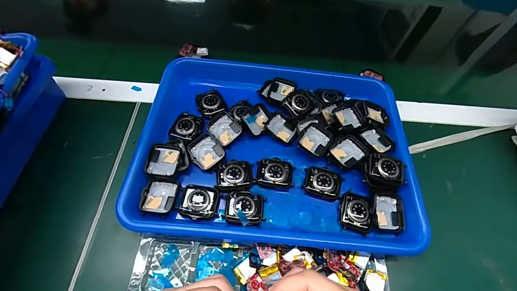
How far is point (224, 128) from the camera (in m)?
0.32
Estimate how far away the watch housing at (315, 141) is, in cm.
31.7
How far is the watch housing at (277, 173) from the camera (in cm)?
29.9
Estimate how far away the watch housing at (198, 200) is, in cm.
27.5
